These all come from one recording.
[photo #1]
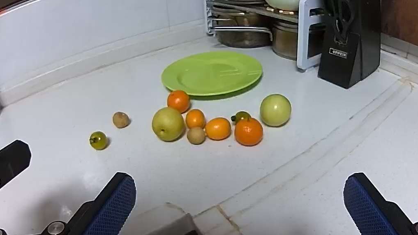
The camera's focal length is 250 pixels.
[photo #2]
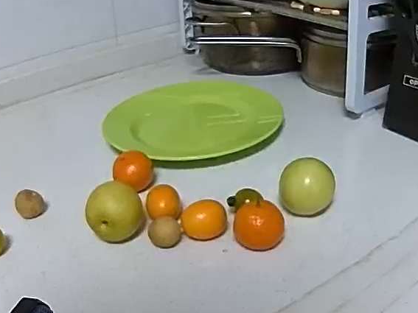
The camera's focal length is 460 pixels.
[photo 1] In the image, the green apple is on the right.
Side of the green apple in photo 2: right.
